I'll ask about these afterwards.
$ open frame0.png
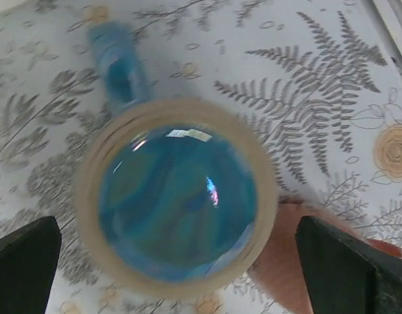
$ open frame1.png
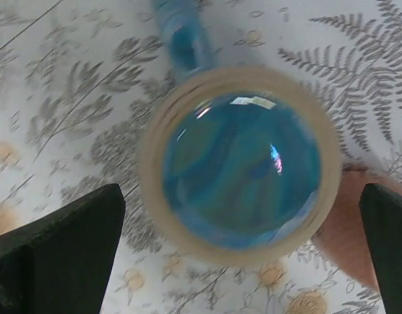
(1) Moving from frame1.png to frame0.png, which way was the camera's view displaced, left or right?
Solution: right
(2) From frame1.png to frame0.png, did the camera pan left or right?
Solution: right
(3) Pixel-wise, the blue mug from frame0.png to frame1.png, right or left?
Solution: right
